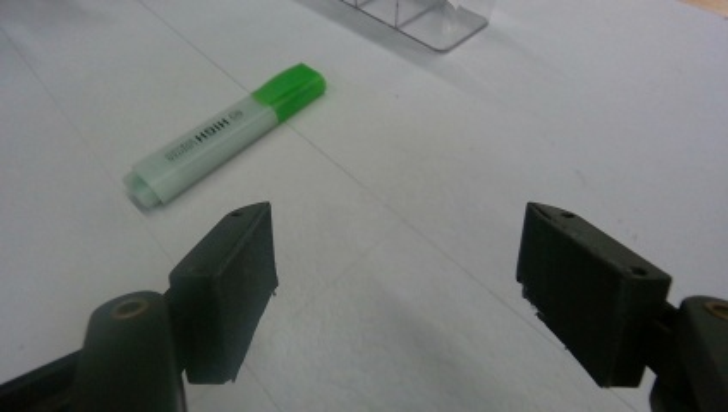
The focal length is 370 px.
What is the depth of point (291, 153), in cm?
20.5
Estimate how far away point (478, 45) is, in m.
0.260
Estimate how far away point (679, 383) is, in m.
0.062
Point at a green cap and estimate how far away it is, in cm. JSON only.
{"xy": [292, 91], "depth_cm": 21.4}
